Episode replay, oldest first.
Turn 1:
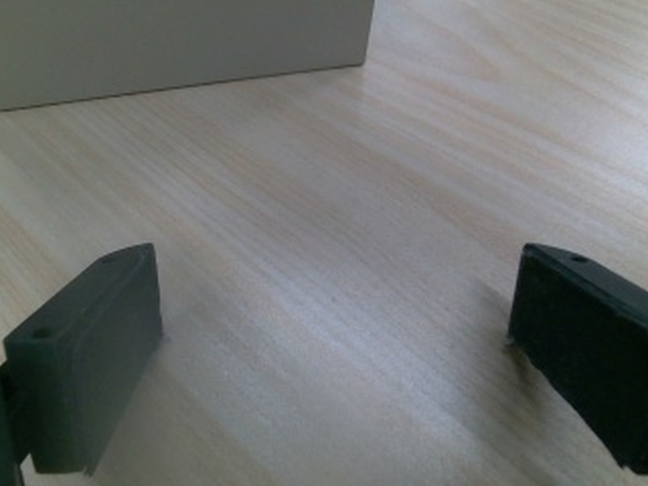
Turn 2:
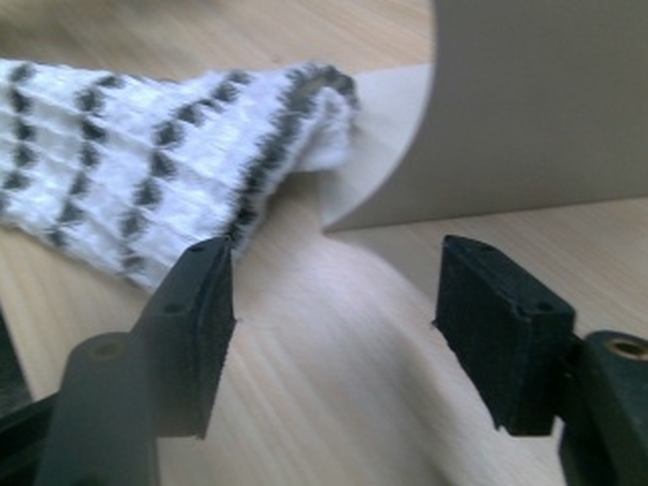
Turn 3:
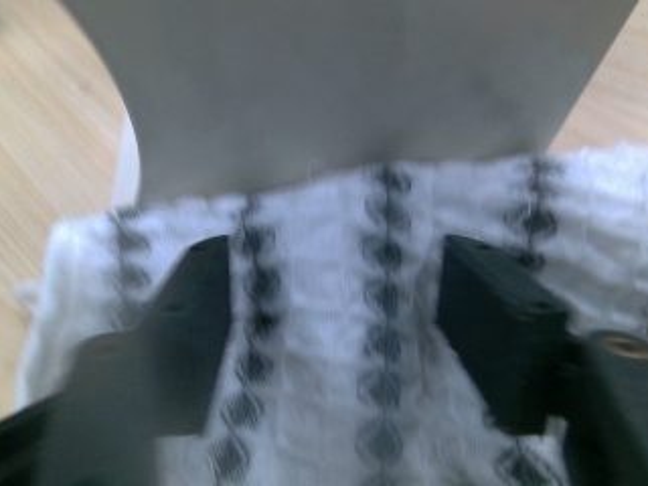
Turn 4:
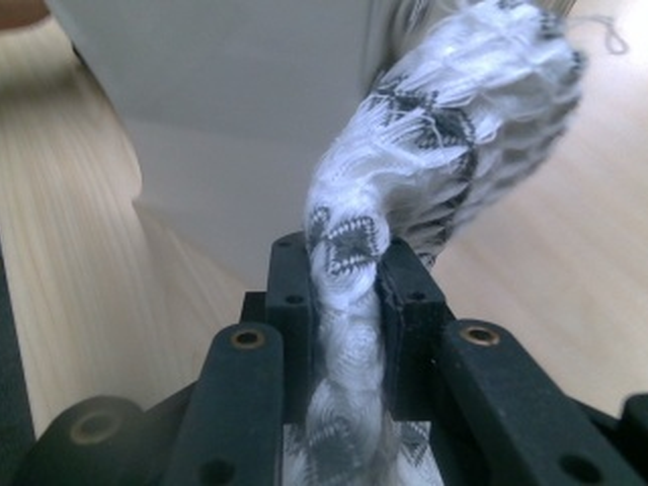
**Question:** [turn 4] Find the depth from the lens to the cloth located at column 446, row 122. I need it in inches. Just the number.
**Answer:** 3.5

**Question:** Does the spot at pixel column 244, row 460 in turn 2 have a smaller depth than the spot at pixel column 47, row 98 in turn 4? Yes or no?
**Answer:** Yes

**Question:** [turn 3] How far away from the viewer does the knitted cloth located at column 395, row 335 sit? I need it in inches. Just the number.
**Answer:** 3.9

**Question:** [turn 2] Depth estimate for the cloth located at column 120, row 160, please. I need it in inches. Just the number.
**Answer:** 5.6

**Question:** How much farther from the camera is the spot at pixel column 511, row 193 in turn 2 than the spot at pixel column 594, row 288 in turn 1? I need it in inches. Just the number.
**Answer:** 2.8

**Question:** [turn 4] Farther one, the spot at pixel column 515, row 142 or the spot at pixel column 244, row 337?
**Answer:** spot at pixel column 515, row 142

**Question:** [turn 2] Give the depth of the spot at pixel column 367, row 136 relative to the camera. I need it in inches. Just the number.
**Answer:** 7.0

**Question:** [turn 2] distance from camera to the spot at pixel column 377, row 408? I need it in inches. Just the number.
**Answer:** 4.7

